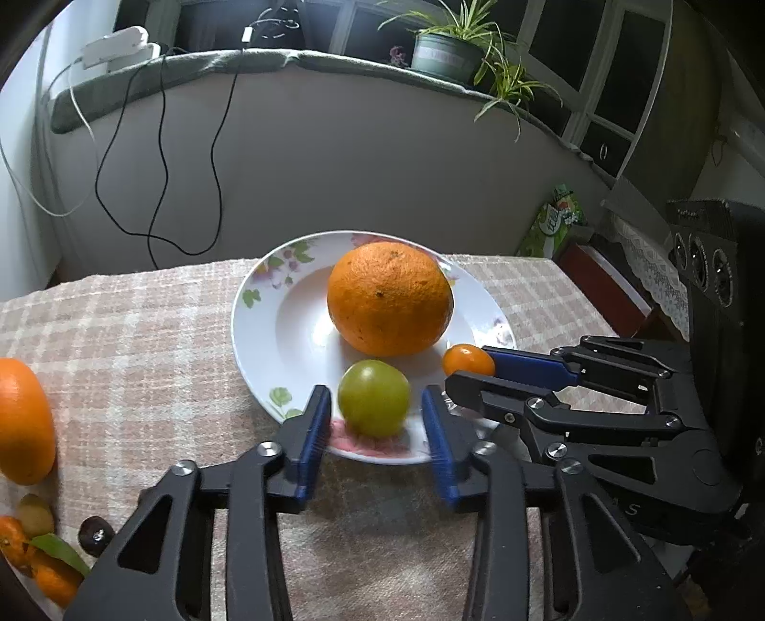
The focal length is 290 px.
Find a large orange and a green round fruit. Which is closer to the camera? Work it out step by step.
Large orange: at (388, 296), depth ≈ 14.5 cm
Green round fruit: at (373, 391), depth ≈ 10.9 cm
Depths: 10.9 < 14.5
Closer: green round fruit
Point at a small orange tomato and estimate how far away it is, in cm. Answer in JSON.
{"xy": [463, 357], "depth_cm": 14.3}
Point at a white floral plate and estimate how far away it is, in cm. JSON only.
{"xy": [288, 346], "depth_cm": 16.4}
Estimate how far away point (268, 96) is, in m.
0.328
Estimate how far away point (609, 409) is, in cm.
20.2
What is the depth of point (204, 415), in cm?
13.5
